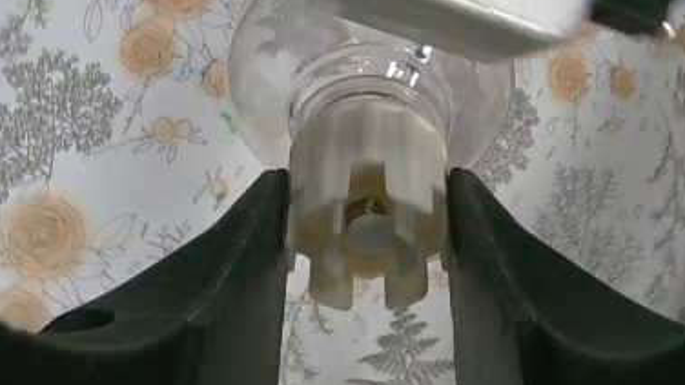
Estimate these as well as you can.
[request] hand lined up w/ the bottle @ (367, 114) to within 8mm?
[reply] nope
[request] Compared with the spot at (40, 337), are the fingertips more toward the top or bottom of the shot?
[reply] top
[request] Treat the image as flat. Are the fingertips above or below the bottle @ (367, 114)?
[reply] below
